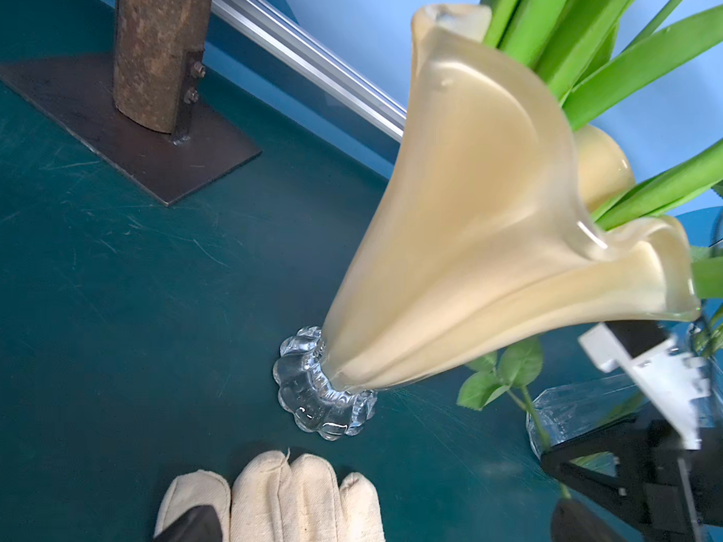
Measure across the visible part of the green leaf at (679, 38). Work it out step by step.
True size ≈ 1.6 cm
Opposite edges: (671, 25), (691, 59)
Apparent size = √((691 - 671)² + (59 - 25)²) = 39 px
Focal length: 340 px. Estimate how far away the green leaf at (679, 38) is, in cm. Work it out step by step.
Depth = focal length × true size / apparent size = 340 × 1.6 / 39 = 13.9 cm
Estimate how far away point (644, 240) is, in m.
0.10
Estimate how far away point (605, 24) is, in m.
0.13
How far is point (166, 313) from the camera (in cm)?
22.7
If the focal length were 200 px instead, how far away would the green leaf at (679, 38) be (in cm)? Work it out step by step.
Depth = focal length × true size / apparent size = 200 × 1.6 / 39 = 8.2 cm
